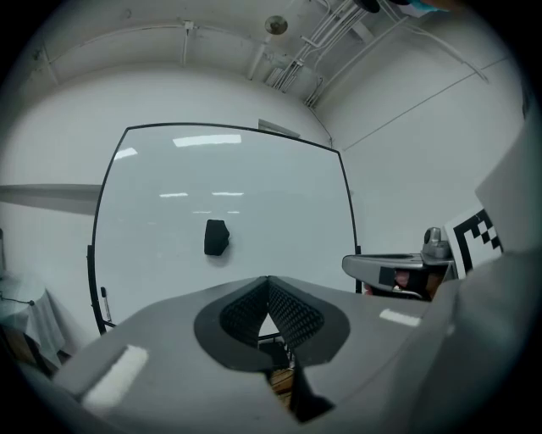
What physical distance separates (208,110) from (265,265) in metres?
1.16

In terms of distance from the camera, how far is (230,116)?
864mm

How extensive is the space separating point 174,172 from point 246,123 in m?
0.80

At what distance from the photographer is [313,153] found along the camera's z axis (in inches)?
25.05

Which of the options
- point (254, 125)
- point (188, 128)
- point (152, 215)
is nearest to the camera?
point (152, 215)

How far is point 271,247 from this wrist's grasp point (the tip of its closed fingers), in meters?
0.36

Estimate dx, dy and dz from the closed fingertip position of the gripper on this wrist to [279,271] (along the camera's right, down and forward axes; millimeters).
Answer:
(28, 155, 340)

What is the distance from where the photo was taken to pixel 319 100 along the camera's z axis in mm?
1436

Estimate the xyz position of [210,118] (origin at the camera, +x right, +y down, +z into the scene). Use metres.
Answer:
(-0.451, -0.736, 0.779)

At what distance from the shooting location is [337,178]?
2.137 ft

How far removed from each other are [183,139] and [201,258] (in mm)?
498

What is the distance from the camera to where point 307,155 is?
61.9cm

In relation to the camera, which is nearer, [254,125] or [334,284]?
[334,284]

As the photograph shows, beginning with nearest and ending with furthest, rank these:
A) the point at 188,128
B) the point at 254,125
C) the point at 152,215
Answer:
the point at 152,215 → the point at 188,128 → the point at 254,125

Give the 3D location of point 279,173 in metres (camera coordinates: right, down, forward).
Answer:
(0.043, -0.184, 0.540)

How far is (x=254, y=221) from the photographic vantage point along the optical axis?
0.46m

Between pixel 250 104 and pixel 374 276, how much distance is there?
4.825 feet

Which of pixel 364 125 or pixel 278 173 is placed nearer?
pixel 278 173

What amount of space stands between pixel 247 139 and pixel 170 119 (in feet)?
2.26

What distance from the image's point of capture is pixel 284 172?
54.8 centimetres

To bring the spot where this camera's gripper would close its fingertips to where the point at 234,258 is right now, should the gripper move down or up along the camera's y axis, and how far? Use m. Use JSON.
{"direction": "down", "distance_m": 0.092}

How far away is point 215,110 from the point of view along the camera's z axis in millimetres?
812

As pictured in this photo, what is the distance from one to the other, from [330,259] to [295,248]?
192mm

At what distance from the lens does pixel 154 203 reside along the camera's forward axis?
0.37 metres

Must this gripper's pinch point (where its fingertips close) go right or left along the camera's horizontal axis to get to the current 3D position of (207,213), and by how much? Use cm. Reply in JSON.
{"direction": "left", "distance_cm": 22.4}

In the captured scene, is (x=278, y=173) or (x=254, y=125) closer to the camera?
(x=278, y=173)

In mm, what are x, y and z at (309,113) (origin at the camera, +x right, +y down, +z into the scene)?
(540, -1402, 1437)
